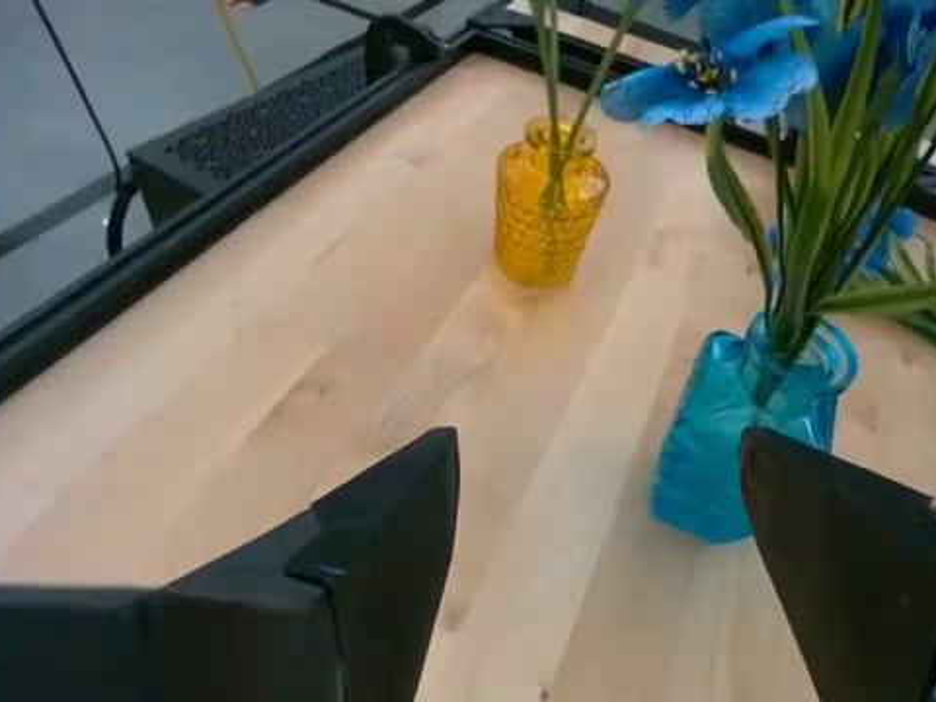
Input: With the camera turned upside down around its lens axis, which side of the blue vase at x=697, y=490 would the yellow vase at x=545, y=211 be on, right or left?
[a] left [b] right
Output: b
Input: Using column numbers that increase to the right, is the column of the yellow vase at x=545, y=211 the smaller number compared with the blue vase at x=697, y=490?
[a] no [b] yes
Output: b
